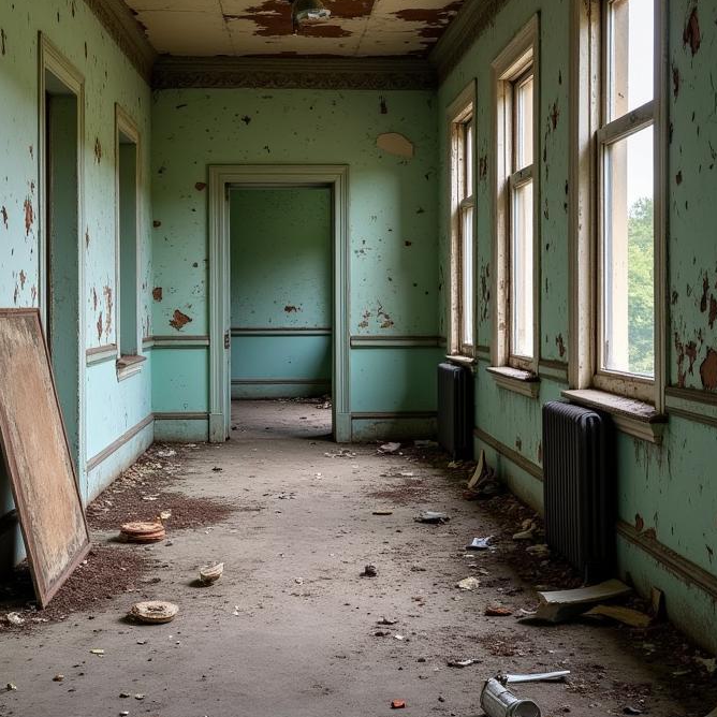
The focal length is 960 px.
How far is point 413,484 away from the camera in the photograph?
6559mm

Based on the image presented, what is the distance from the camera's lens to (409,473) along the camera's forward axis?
6.97 meters

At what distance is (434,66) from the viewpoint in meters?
8.19

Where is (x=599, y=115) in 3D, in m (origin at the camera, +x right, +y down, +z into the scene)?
(1.10, -1.11, 4.38)

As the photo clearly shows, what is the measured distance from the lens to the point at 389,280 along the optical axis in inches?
334

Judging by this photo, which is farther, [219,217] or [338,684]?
[219,217]

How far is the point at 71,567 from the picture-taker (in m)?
4.37

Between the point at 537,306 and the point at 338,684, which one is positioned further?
the point at 537,306

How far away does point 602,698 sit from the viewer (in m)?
2.99

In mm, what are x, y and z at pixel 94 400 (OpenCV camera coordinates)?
(-1680, 268, 6119)

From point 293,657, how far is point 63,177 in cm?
333

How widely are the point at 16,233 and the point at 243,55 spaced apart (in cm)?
422

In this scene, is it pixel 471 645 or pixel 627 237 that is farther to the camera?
pixel 627 237

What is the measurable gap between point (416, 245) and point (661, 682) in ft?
18.9

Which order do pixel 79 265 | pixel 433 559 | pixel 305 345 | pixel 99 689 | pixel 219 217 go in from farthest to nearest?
pixel 305 345 → pixel 219 217 → pixel 79 265 → pixel 433 559 → pixel 99 689

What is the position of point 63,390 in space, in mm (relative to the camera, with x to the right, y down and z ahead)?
(-1712, 182, 5567)

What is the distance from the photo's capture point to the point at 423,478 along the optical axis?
6.80 metres

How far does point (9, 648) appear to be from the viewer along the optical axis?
3.43 metres

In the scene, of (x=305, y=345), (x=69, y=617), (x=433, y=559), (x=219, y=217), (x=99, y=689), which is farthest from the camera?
(x=305, y=345)

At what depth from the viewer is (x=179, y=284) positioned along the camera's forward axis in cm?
832

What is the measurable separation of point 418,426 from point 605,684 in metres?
5.49

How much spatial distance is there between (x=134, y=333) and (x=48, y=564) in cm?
373

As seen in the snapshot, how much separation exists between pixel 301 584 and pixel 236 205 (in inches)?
349
